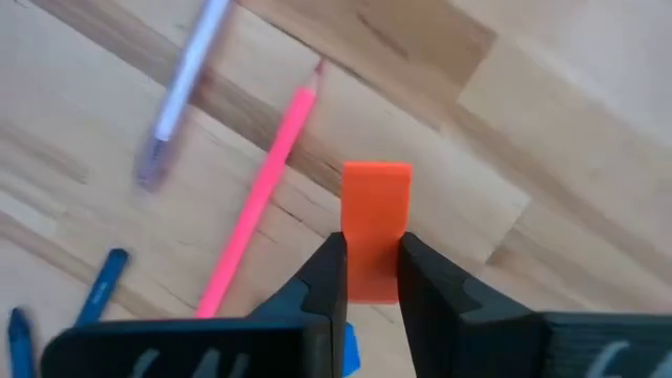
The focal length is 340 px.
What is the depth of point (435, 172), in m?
0.140
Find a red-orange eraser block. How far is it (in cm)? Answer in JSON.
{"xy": [376, 182], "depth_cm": 9.8}
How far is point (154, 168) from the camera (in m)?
0.144
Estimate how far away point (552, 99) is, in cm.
13.3
